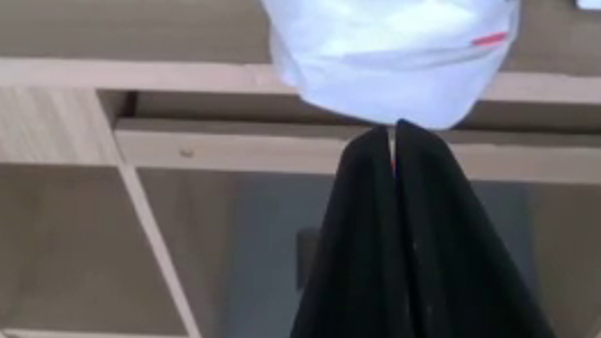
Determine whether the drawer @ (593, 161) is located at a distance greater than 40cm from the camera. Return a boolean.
true
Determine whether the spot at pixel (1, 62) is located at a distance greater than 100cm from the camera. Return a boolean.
false
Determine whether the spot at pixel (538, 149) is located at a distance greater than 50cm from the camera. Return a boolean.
true
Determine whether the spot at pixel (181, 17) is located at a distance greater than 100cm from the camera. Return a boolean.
false
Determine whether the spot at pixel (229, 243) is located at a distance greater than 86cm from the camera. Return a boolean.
true
